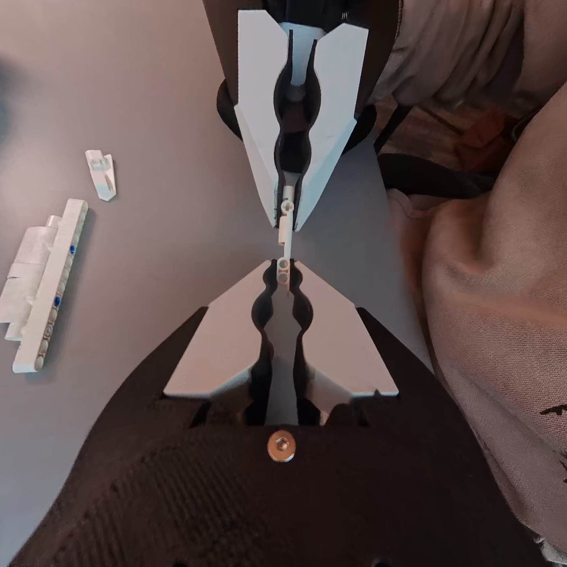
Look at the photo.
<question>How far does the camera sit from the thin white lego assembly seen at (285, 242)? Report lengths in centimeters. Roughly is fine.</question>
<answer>13 cm.</answer>
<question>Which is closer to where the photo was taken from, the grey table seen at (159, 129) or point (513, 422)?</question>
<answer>Point (513, 422).</answer>
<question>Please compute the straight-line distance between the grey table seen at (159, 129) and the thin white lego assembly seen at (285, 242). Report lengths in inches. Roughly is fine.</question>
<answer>6 in.</answer>
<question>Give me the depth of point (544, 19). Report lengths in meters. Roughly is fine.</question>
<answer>0.21 m.</answer>
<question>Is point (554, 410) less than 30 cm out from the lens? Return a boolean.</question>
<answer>True</answer>
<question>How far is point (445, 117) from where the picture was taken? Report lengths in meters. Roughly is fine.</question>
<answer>1.88 m.</answer>
